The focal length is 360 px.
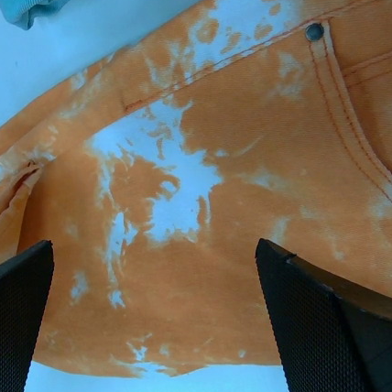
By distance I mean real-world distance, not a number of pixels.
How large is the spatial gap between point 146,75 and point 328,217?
125 millimetres

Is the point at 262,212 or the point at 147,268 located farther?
the point at 147,268

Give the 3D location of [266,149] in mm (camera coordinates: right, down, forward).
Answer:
(35, -23, 184)

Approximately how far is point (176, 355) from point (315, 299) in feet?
0.514

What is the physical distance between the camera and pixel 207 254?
0.732 ft

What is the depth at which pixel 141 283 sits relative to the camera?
24.6cm

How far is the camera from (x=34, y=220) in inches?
11.81

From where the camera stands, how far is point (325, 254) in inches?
7.57

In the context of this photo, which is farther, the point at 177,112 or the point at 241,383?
the point at 241,383

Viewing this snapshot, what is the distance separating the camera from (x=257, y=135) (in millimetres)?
184

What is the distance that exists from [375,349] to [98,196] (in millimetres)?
215

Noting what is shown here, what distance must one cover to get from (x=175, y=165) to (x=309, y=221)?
8.0cm

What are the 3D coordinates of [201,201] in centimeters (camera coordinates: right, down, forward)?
(0.3, 0.4, 22.1)

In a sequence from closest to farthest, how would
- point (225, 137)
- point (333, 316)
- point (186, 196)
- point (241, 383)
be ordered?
point (333, 316), point (225, 137), point (186, 196), point (241, 383)

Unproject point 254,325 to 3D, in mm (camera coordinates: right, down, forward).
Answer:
(33, 73, 204)

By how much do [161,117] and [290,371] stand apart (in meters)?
0.145

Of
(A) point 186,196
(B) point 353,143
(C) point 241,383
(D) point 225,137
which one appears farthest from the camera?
(C) point 241,383

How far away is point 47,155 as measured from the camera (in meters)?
0.268

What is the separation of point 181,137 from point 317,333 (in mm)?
132

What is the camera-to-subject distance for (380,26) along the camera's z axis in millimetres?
156

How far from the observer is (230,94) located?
0.187 metres

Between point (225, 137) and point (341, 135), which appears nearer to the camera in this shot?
point (341, 135)

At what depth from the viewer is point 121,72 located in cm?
21.0
